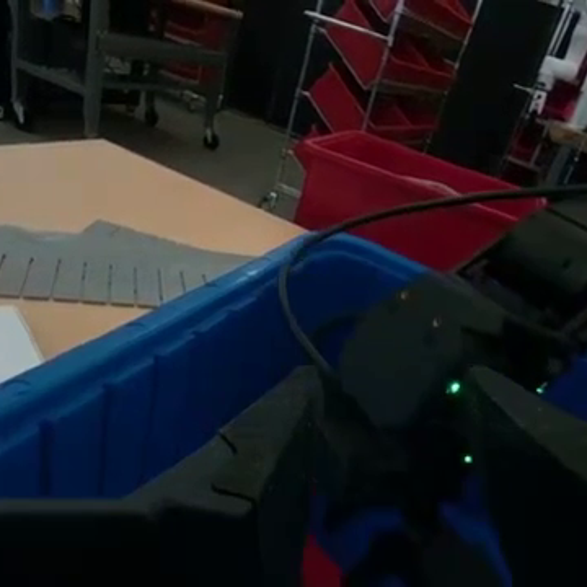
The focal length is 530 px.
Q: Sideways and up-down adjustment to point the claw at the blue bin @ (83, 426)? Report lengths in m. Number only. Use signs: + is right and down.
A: (-0.122, 0.072)
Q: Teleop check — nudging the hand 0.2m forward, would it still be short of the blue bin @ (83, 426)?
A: No
